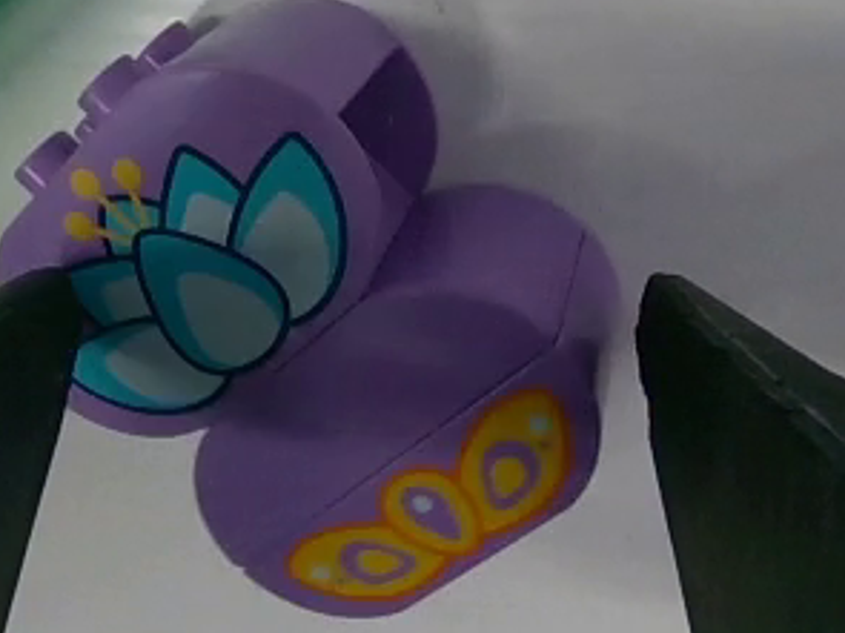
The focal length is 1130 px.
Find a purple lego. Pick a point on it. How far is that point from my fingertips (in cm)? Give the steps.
Where the fingertips would meet: pixel (351, 299), depth ≈ 14.9 cm
Purple lego: pixel (379, 345), depth ≈ 14.0 cm
Forward = object depth - fingertip depth = 14.0 - 14.9 = -0.9 cm
Right of the fingertips ≈ 0.4 cm
Down from the fingertips ≈ 0.5 cm
Straight-line distance = √(forward² + right² + down²) = √((-0.9)² + 0.4² + 0.5²) = 1.1 cm
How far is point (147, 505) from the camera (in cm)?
20.6
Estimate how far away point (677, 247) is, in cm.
15.9
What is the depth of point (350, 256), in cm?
13.6
